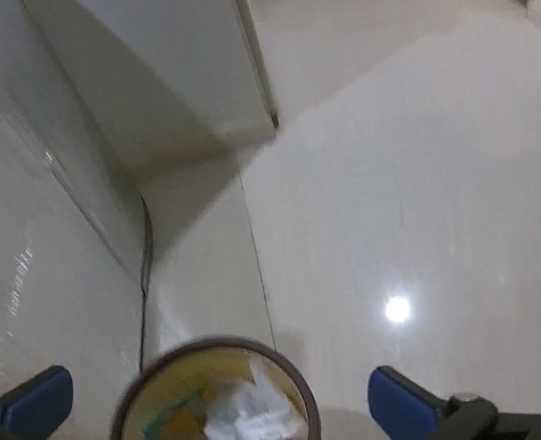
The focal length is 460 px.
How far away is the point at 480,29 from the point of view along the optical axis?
1.406 meters

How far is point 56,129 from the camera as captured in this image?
74.5cm

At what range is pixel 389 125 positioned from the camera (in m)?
1.151

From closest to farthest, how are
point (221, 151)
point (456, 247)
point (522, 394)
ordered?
point (522, 394) → point (456, 247) → point (221, 151)

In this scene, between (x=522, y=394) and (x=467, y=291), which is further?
(x=467, y=291)

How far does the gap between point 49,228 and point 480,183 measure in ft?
2.837

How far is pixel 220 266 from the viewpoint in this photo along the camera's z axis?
3.165ft

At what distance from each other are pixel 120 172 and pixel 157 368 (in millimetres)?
598

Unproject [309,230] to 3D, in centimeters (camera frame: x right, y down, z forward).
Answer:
(8.2, 2.2, 98.1)

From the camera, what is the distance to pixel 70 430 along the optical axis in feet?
1.800

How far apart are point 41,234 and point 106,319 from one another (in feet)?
0.675

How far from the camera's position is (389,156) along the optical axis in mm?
1077

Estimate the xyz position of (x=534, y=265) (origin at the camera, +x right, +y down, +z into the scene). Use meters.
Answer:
(0.515, 0.078, 0.796)

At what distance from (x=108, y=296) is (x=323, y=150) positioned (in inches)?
24.89

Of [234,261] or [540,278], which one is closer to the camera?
[540,278]

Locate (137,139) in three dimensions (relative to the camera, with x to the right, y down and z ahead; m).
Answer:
(-0.334, -0.208, 1.135)

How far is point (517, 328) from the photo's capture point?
0.724m

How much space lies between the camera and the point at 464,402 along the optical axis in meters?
0.087

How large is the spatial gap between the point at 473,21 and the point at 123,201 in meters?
1.343

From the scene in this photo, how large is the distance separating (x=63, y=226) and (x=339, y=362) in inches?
20.22

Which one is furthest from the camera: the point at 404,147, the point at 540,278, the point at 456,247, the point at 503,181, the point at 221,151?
the point at 221,151

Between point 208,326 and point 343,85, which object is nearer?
point 208,326

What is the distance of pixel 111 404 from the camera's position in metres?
0.667
